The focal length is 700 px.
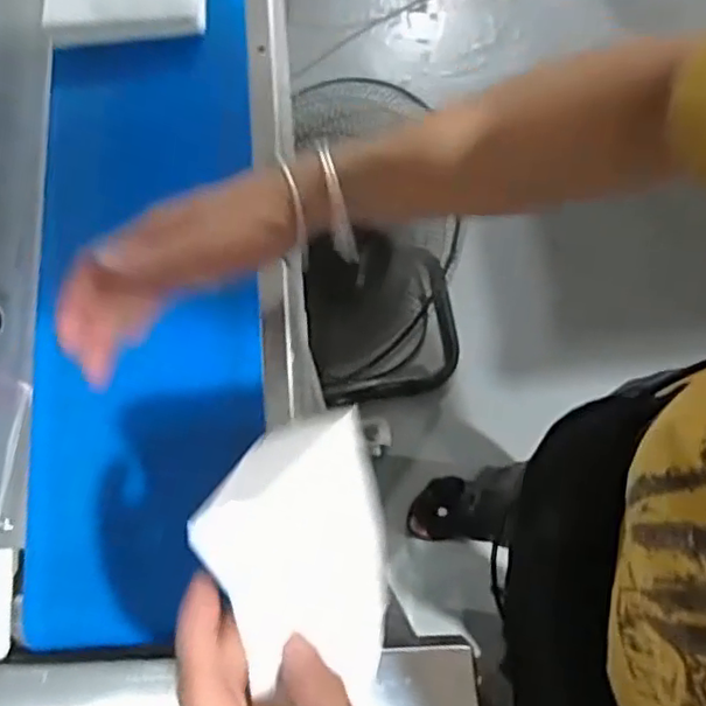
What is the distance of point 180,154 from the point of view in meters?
0.599

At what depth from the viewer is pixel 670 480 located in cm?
25.6

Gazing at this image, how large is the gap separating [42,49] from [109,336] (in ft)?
0.931

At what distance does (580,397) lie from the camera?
1386 millimetres

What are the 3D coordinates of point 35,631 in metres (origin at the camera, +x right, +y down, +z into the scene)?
(-0.199, 0.175, 0.436)

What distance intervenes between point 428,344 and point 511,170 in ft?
3.151

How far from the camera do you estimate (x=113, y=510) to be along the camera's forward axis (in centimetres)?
43.8

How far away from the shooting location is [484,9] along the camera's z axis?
1519mm

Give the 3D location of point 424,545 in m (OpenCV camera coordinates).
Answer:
(0.127, 0.344, 1.265)

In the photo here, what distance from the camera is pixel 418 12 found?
1.501 m

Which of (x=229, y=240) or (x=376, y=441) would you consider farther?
(x=376, y=441)

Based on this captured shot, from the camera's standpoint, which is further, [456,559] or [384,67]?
[384,67]

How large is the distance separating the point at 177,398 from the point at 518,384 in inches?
39.71

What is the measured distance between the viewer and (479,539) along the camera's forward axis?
1.235 meters

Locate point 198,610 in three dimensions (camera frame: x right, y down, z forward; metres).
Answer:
(-0.061, 0.102, 0.277)

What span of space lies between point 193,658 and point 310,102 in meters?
0.828

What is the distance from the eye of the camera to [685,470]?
0.823ft

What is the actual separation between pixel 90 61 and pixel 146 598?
0.401m

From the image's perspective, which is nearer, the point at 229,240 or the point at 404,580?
the point at 229,240

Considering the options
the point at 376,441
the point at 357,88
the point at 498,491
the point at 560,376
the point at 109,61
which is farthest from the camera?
the point at 560,376

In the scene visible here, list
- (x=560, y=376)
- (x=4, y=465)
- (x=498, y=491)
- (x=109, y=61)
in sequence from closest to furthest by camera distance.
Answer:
(x=4, y=465) → (x=109, y=61) → (x=498, y=491) → (x=560, y=376)

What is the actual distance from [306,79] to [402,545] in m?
0.957

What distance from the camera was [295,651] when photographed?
0.292 meters
